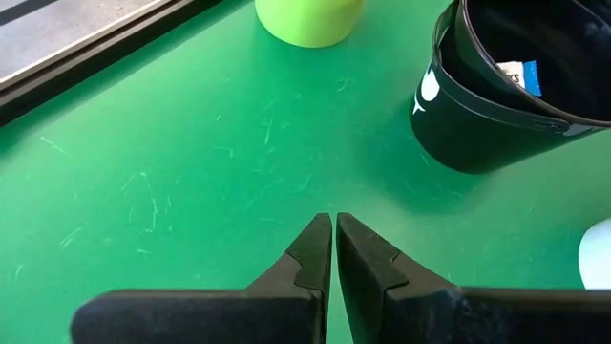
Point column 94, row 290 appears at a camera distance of twenty-one centimetres.
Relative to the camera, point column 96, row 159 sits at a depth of twenty-five centimetres.
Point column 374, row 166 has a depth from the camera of twenty-eight centimetres.
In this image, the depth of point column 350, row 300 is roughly eight centimetres.
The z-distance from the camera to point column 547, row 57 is twenty-eight centimetres.
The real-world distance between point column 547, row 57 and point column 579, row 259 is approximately eighteen centimetres.
